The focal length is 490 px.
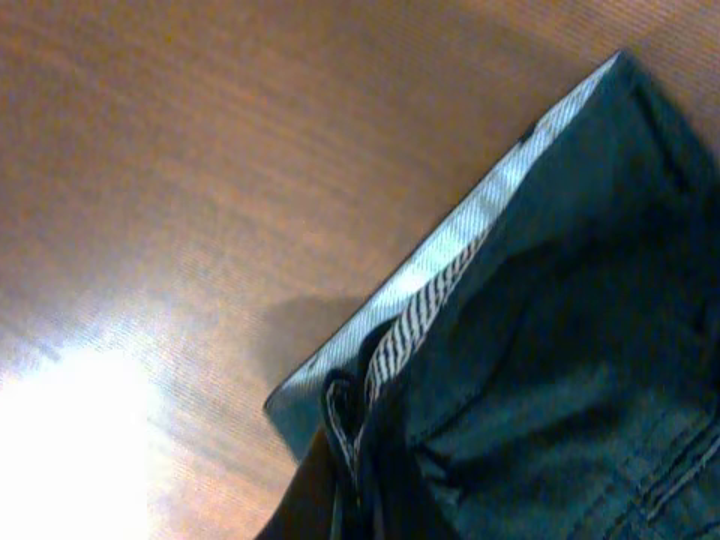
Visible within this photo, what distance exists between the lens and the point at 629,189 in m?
0.209

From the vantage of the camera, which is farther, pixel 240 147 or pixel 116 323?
pixel 116 323

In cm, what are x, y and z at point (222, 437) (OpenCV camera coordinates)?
(-7.8, 9.5, 27.6)

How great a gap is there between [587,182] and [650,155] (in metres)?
0.029

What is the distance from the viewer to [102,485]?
295 millimetres

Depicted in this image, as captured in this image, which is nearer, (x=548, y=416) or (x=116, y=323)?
(x=548, y=416)

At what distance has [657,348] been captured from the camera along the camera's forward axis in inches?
8.57

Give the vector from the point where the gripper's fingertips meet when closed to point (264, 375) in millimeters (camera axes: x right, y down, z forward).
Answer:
(-52, 23, 170)

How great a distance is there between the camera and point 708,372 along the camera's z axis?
0.711 feet

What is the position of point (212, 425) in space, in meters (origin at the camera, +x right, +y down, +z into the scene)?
(-0.084, 0.088, 0.276)

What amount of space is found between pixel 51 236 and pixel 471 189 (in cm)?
22.7

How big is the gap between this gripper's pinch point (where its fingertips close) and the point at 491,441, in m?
0.157

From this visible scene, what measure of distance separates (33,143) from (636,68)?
0.301 m

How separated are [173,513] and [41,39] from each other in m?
0.273

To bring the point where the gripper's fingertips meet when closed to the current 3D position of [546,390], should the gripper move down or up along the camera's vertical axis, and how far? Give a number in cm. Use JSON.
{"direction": "down", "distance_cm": 2.2}

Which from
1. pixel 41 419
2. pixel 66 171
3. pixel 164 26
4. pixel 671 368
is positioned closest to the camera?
pixel 671 368

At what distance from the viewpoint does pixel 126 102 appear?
0.249 m

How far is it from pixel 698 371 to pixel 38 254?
1.122 feet

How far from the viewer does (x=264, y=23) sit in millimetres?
231

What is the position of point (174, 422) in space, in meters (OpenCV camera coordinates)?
(-0.106, 0.087, 0.279)

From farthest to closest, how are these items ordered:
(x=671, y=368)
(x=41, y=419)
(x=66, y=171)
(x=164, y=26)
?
(x=41, y=419) > (x=66, y=171) > (x=164, y=26) > (x=671, y=368)

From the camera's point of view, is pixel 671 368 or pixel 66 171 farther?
pixel 66 171

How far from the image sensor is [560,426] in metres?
0.226

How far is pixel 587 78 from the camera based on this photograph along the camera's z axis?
21.4 cm

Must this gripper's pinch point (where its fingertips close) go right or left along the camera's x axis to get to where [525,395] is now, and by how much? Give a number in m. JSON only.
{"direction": "right", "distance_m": 0.077}

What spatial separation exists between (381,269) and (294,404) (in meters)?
0.085

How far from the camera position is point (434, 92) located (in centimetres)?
22.6
